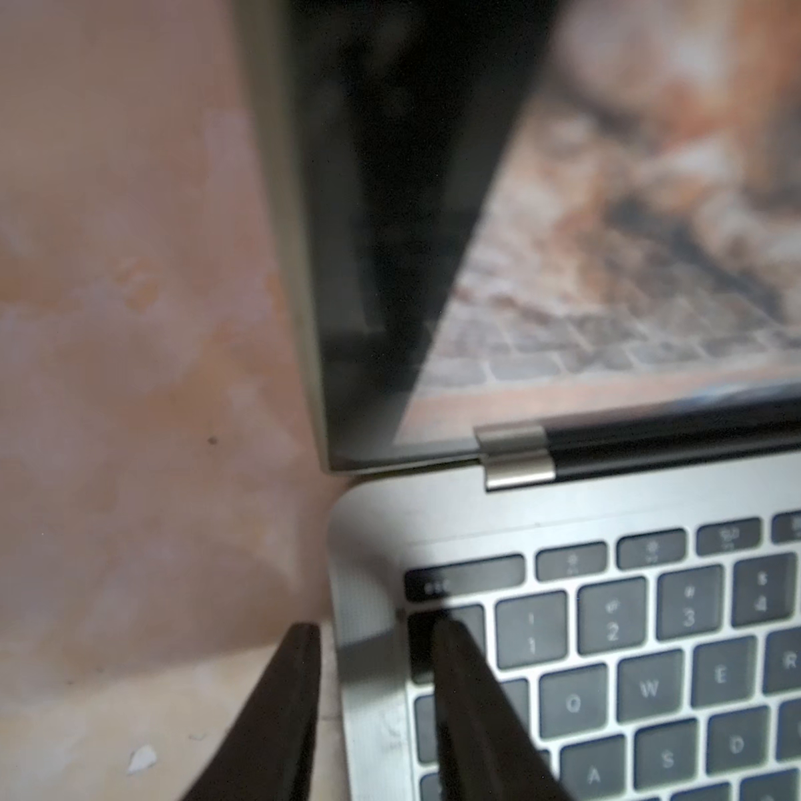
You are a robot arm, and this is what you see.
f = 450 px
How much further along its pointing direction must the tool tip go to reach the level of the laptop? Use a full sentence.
Depth-wise, along the approach, the laptop lies in front of the fingers by 1.0 centimetres.

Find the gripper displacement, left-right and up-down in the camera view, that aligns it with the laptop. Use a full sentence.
The horizontal and vertical correction to target the laptop is 7.4 centimetres to the right and 1.6 centimetres up.

